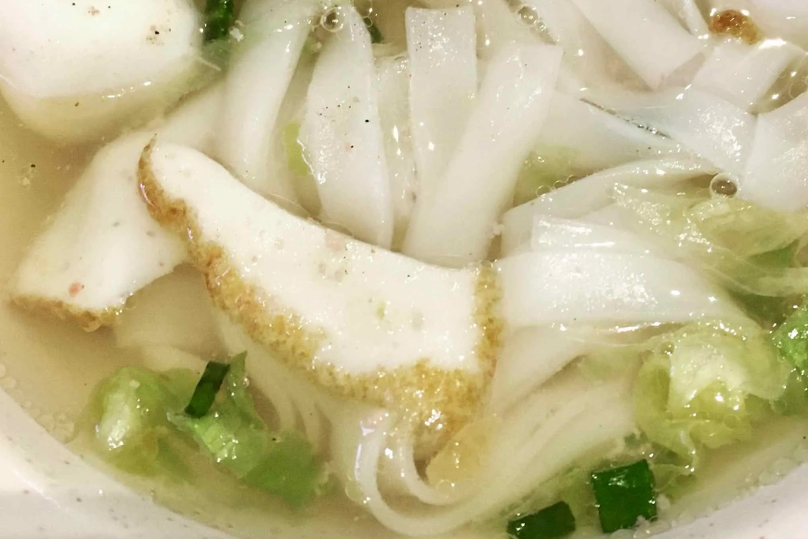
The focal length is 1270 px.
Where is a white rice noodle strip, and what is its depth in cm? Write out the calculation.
Location: (509, 453)
Edges: (365, 504), (631, 407)
Size in pixels = √((631 - 365)² + (504 - 407)²) = 283 px
Actual size ≈ 4.2 cm
Depth = focal length × actual size / size in pixels = 1270 × 4.2 / 283 = 18.8 cm
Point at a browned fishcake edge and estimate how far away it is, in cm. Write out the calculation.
Location: (303, 344)
Edges: (144, 198), (477, 405)
Size in pixels = √((477 - 144)² + (405 - 198)²) = 392 px
Actual size ≈ 5.7 cm
Depth = focal length × actual size / size in pixels = 1270 × 5.7 / 392 = 18.5 cm
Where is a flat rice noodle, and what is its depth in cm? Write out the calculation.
Location: (607, 289)
Edges: (501, 283), (743, 314)
Size in pixels = √((743 - 501)² + (314 - 283)²) = 244 px
Actual size ≈ 3.7 cm
Depth = focal length × actual size / size in pixels = 1270 × 3.7 / 244 = 19.3 cm
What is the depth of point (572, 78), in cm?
21.1
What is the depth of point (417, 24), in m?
0.210
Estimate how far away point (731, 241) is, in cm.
19.9
